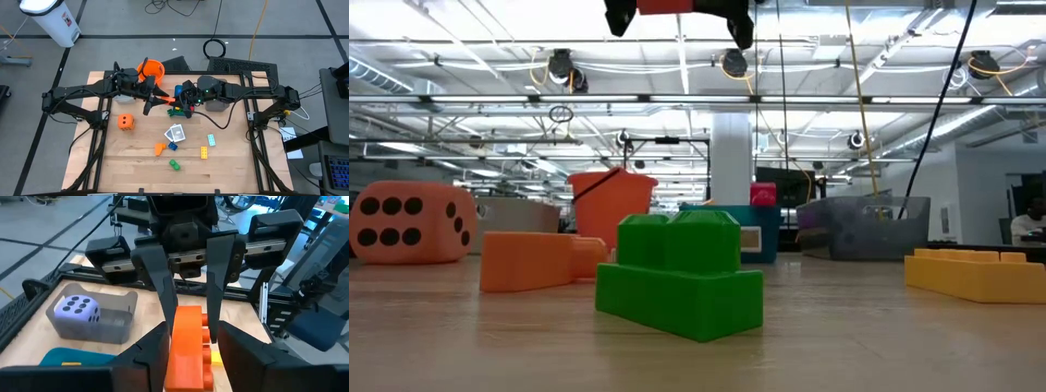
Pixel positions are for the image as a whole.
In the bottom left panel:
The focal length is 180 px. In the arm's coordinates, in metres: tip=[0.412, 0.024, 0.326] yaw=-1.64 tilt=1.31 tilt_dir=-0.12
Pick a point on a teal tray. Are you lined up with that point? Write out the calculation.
Teal tray: pixel (60, 356)
Spot straight below the gripper: (191, 328)
Error right in the image: about -0.202 m
Error up in the image: about 0.143 m, after correcting for the viewing angle (in raw pixels, the point is below the landing spot)
Image right, in the arm's axes = (cos(yaw), sin(yaw)) = (cos(-1.64), sin(-1.64)) = (-0.069, -0.998)
Image up, in the arm's axes = (-sin(yaw), cos(yaw)) = (0.998, -0.069)
Move = error right * image right + error up * image up = -0.202 * (-0.069, -0.998) + 0.143 * (0.998, -0.069) = (0.157, 0.192) m
Goal = tip + move = (0.412, 0.024) + (0.157, 0.192) = (0.569, 0.216) m
Length of the move = sqrt(0.157^2 + 0.192^2) = 0.248 m
Lined up (within 0.02 m)? 0.248 >= 0.02, so no
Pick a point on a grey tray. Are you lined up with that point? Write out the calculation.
Grey tray: pixel (118, 329)
Spot straight below the gripper: (191, 328)
Error right in the image: about -0.105 m
Error up in the image: about 0.219 m
Image right, in the arm's axes = (cos(yaw), sin(yaw)) = (cos(-1.64), sin(-1.64)) = (-0.069, -0.998)
Image up, in the arm's axes = (-sin(yaw), cos(yaw)) = (0.998, -0.069)
Move = error right * image right + error up * image up = -0.105 * (-0.069, -0.998) + 0.219 * (0.998, -0.069) = (0.226, 0.090) m
Goal = tip + move = (0.412, 0.024) + (0.226, 0.090) = (0.638, 0.114) m
Length of the move = sqrt(0.226^2 + 0.090^2) = 0.243 m
Lined up (within 0.02 m)? 0.243 >= 0.02, so no
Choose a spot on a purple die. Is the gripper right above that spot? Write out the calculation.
Purple die: pixel (76, 307)
Spot straight below the gripper: (191, 328)
Error right in the image: about -0.212 m
Error up in the image: about 0.250 m
Image right, in the arm's axes = (cos(yaw), sin(yaw)) = (cos(-1.64), sin(-1.64)) = (-0.069, -0.998)
Image up, in the arm's axes = (-sin(yaw), cos(yaw)) = (0.998, -0.069)
Move = error right * image right + error up * image up = -0.212 * (-0.069, -0.998) + 0.250 * (0.998, -0.069) = (0.264, 0.194) m
Goal = tip + move = (0.412, 0.024) + (0.264, 0.194) = (0.676, 0.218) m
Length of the move = sqrt(0.264^2 + 0.194^2) = 0.328 m
Lined up (within 0.02 m)? 0.328 >= 0.02, so no
